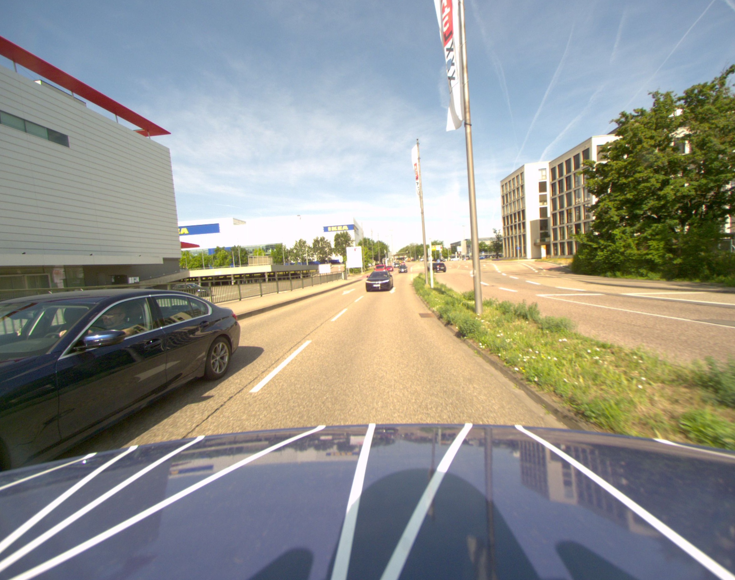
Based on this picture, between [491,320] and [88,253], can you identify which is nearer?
[491,320]

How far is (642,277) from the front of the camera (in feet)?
68.6

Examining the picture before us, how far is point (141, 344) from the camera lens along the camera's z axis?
334 cm

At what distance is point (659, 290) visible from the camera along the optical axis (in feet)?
49.3

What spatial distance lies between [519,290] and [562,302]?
605 centimetres

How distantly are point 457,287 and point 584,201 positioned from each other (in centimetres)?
5400

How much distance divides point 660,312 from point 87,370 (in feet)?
41.3

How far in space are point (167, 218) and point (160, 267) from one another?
947 cm

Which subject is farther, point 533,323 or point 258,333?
point 258,333

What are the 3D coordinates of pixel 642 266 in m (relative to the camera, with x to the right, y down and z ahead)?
(20.54, -1.77, 20.81)

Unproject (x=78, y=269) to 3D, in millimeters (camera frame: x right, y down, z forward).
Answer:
(-39102, -2785, 39415)

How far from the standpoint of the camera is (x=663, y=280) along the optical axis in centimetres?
1899

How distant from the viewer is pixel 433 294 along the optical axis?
16.2m

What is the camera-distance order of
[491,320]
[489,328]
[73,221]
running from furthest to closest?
[73,221] → [491,320] → [489,328]

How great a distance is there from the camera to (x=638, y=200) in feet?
73.4

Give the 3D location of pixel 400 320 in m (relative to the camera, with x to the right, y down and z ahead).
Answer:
(1.15, 1.06, 9.94)

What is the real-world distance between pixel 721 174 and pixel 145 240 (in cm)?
6956

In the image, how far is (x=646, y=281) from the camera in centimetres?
1930

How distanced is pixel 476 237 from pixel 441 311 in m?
2.50

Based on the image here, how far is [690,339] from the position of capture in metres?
5.49

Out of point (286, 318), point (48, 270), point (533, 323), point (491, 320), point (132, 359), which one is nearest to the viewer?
point (132, 359)

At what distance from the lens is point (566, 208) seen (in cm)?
6190

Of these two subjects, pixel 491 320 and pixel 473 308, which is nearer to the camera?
pixel 491 320
